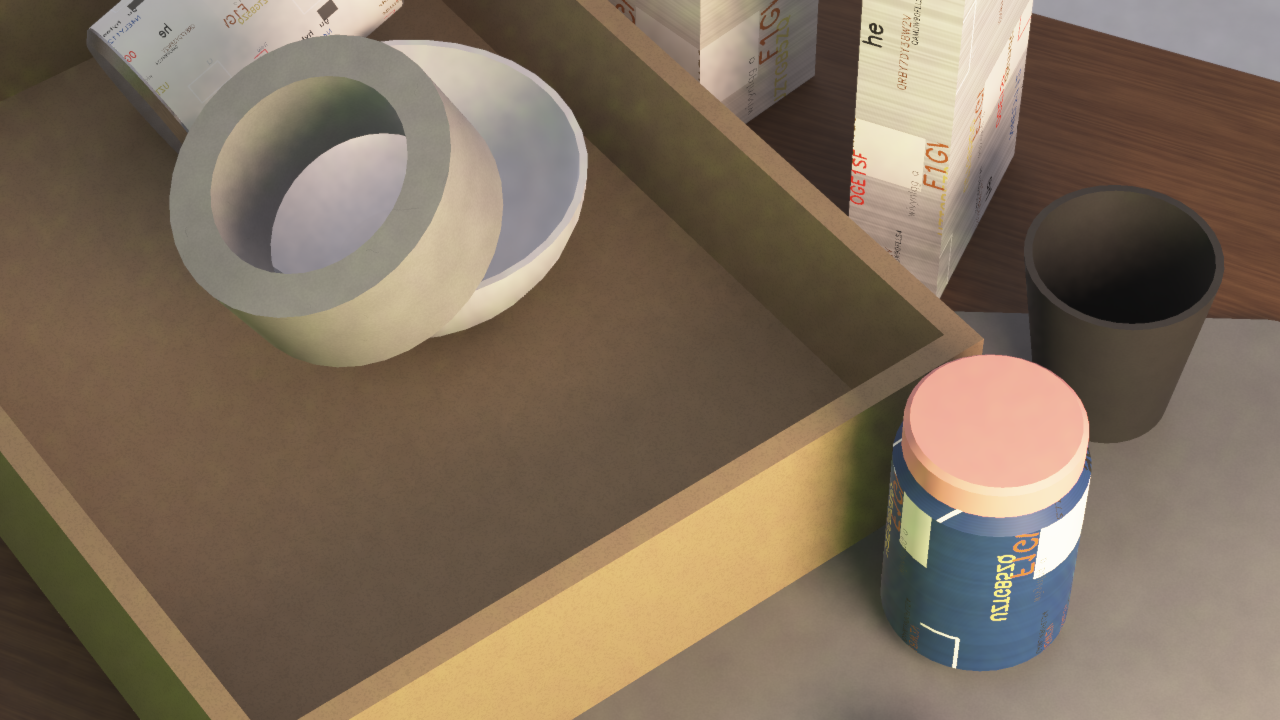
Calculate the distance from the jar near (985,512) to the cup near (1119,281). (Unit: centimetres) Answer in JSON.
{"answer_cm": 17.8}
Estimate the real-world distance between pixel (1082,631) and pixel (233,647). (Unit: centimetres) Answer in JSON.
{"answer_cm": 30.0}
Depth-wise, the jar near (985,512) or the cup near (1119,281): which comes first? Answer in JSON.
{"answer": "jar"}
